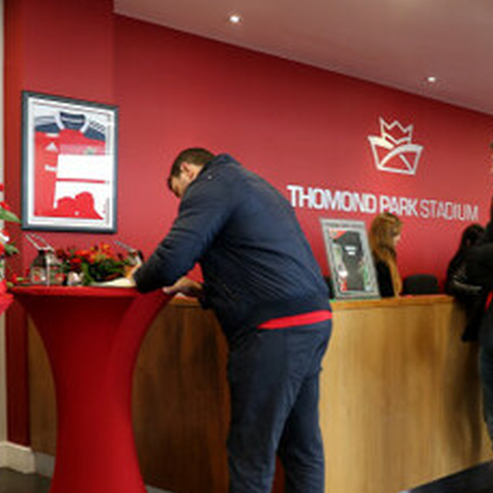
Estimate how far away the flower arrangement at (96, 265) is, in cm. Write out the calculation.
Endpoints: (63, 268), (136, 258)
Actual size: about 29.0 cm
Size in pixels = sqrt((136 - 63)^2 + (268 - 258)^2) = 74 px
Focal length: about 790 px
Depth = focal length * actual size / size in pixels = 790 * 29.0 / 74 = 309.6 cm
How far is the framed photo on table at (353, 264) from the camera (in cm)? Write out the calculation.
Endpoints: (343, 219), (356, 299)
Actual size: about 38.8 cm
Size in pixels = sqrt((356 - 343)^2 + (299 - 219)^2) = 81 px
Depth = focal length * actual size / size in pixels = 790 * 38.8 / 81 = 378.4 cm
